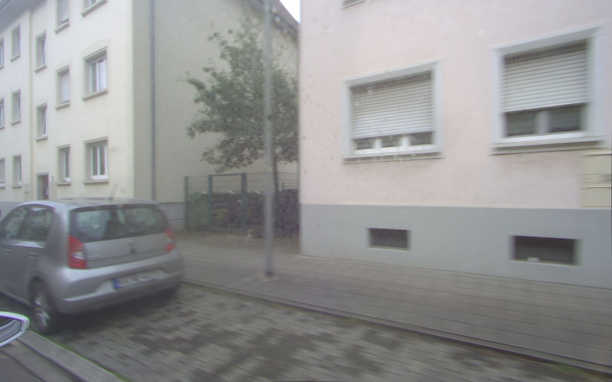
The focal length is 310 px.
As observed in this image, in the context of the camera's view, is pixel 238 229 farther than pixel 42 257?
Yes

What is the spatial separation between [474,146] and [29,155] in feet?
61.9

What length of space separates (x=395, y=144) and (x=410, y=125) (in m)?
0.45

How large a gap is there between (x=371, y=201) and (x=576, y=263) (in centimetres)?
323

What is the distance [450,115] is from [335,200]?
2.63 m

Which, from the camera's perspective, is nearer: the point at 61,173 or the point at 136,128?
the point at 136,128

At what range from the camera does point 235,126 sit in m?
9.55

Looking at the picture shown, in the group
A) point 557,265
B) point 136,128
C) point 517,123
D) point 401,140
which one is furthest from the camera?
point 136,128

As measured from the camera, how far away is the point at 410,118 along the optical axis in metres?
5.93

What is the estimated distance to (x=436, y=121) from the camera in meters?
5.54

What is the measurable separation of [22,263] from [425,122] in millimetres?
6336

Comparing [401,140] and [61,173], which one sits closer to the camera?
[401,140]

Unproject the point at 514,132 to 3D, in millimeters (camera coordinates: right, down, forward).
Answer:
(3407, -1008, 5114)

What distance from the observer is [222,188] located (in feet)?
44.0

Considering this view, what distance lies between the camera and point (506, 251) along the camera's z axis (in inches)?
194

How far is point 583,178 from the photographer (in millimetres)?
4465

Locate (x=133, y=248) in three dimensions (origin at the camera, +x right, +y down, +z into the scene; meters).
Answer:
(-2.14, 0.62, 3.87)

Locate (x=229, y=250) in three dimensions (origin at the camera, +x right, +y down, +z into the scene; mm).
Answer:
(-1908, 1279, 7817)

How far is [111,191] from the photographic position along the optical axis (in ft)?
36.0

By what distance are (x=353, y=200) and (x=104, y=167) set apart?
11.6 m

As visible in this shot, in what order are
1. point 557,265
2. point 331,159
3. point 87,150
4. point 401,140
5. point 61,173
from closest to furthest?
1. point 557,265
2. point 401,140
3. point 331,159
4. point 87,150
5. point 61,173

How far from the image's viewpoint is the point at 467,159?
5277 mm

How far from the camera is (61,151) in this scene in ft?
43.6
